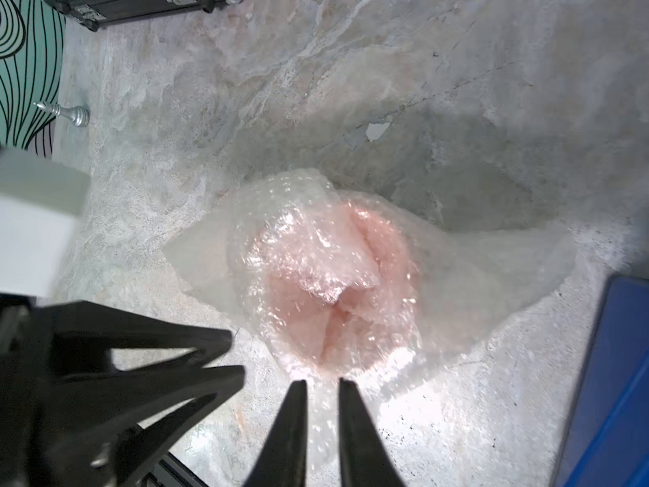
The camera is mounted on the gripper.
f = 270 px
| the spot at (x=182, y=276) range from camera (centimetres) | 32 |
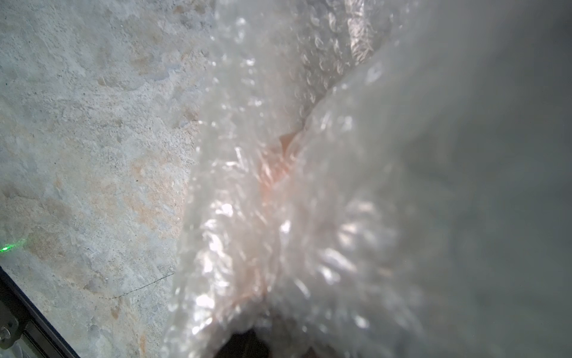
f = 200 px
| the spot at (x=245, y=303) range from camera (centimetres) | 8 |
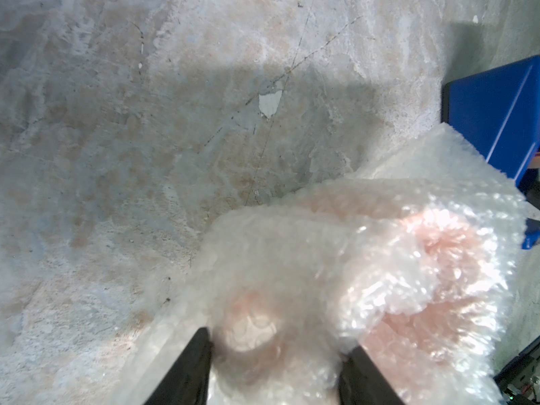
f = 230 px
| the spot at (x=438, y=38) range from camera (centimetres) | 21 |
